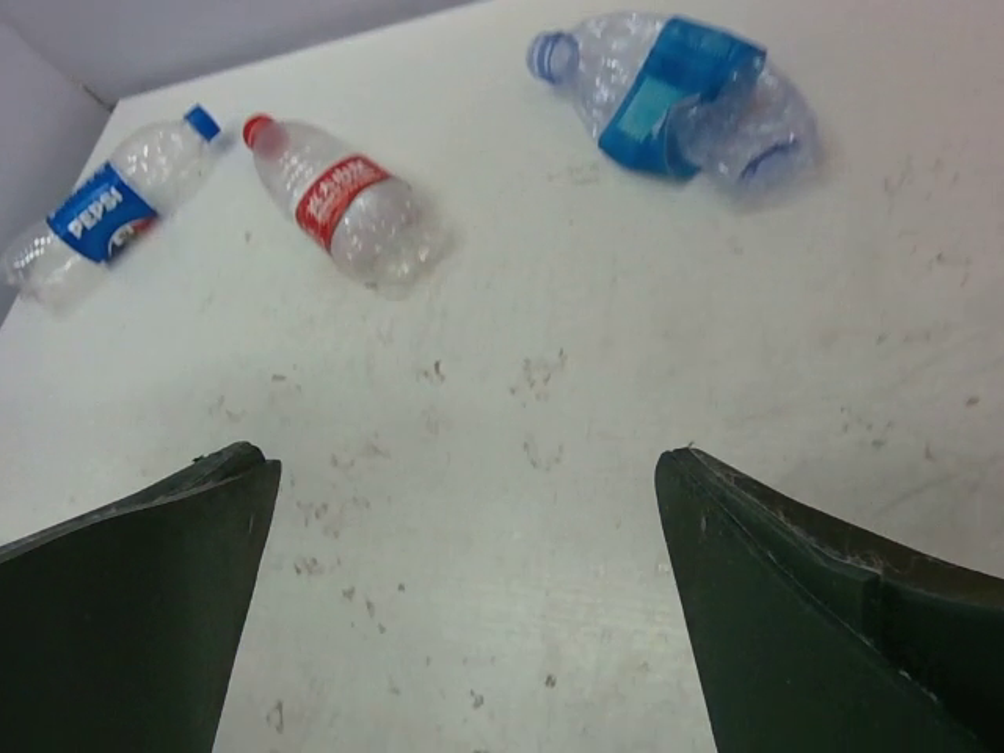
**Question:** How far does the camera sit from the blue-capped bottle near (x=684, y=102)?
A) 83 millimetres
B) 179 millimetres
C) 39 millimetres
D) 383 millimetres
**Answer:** D

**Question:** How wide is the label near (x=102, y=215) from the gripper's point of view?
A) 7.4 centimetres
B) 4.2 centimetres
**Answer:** A

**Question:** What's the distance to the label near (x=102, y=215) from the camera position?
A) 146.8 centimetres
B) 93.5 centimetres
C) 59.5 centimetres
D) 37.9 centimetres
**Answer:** C

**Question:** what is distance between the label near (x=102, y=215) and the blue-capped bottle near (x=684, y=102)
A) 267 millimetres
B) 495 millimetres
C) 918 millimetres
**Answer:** B

